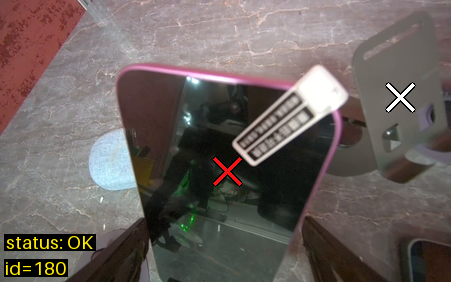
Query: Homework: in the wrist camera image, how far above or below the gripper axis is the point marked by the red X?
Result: 0.053 m up
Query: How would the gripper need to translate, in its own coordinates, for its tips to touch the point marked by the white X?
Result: 0.113 m right, 0.063 m up and 0.036 m forward
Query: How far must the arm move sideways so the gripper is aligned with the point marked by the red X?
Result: 0.002 m right
